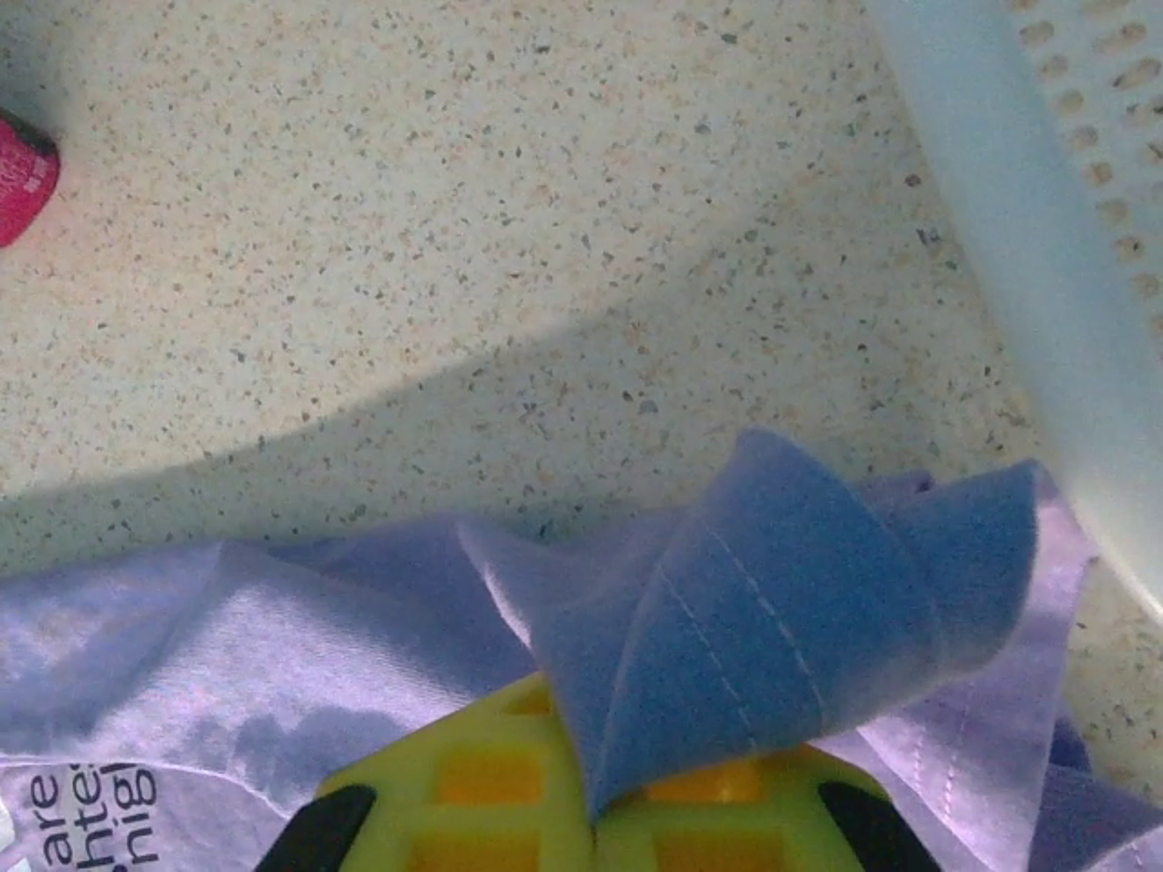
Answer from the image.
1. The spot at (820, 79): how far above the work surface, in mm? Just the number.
0
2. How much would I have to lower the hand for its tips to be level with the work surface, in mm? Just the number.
105
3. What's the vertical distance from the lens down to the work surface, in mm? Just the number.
196
